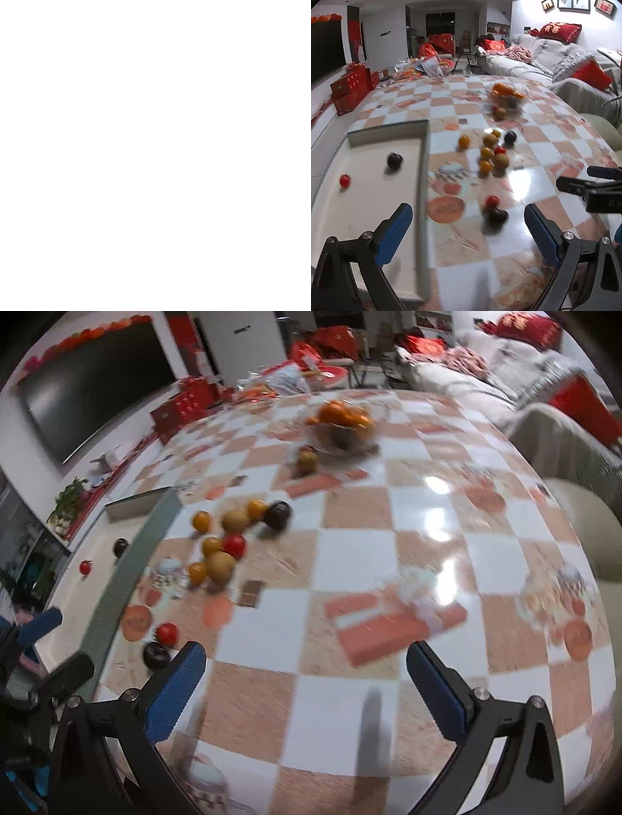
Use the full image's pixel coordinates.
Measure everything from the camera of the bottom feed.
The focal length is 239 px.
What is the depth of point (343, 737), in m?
0.118
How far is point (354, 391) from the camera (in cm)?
41.9
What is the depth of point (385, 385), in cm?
208.1
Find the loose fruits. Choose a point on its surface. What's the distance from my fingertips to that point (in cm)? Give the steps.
Where the fingertips would meet: at (307, 641), depth ~ 12.9 cm
Loose fruits: at (225, 543), depth ~ 20.4 cm
Ahead = object depth - fingertip depth = 20.4 - 12.9 = 7.5 cm
Right of the fingertips ~ -7.2 cm
Down from the fingertips ~ -6.5 cm
Straight-line distance = sqrt(ahead**2 + right**2 + down**2) = sqrt(7.5**2 + (-7.2)**2 + (-6.5)**2) = 12.3 cm
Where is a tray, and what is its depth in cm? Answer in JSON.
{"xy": [116, 551], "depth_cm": 23.6}
